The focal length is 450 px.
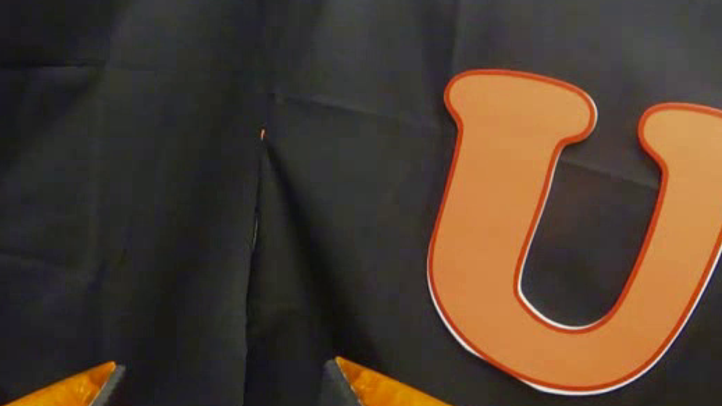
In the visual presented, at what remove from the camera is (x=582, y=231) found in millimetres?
336

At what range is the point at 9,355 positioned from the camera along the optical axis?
1.774 feet

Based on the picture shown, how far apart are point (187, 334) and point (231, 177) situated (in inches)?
11.15

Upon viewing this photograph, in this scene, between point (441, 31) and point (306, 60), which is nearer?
point (441, 31)

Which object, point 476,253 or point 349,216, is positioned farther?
point 349,216

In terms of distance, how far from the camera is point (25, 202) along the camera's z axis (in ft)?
1.617

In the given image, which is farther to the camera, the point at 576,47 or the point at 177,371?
the point at 177,371

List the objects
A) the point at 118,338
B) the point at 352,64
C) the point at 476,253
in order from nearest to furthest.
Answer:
the point at 476,253, the point at 352,64, the point at 118,338

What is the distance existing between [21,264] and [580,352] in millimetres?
719

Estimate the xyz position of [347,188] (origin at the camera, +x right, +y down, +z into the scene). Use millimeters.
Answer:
(-15, -19, 503)

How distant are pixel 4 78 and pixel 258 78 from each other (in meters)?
0.345

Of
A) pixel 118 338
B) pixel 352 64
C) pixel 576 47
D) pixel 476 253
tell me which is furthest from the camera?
pixel 118 338

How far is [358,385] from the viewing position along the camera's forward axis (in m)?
0.129

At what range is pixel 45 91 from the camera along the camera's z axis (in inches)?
17.79

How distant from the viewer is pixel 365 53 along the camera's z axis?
0.466 metres

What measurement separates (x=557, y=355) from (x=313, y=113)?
0.398 m

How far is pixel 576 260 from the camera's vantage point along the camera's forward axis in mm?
340

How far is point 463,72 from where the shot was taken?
0.402m

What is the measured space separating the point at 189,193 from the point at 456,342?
0.392 metres

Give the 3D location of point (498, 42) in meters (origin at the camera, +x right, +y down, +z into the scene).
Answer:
(0.136, -0.162, 0.375)

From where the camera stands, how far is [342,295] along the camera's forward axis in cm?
52.7

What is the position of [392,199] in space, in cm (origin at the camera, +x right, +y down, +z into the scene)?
(3.4, -0.4, 46.8)

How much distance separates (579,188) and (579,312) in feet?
0.372
